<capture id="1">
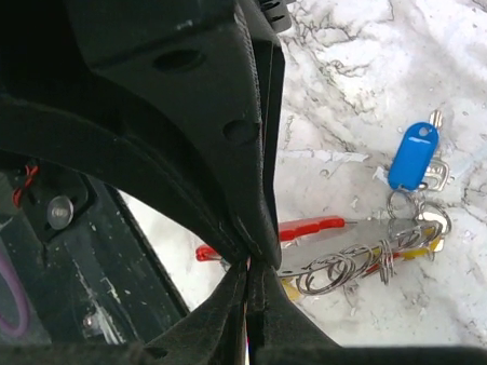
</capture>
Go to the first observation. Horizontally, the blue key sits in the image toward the right.
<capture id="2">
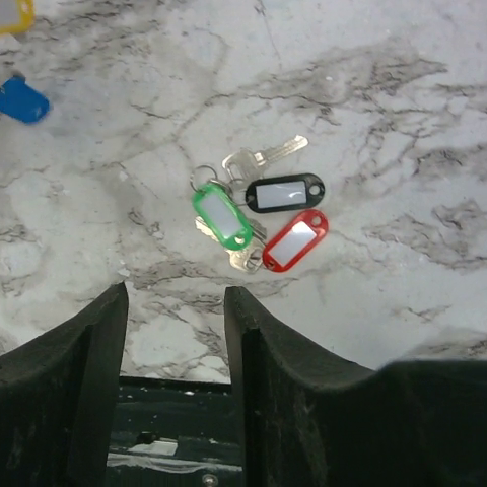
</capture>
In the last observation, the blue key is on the left.
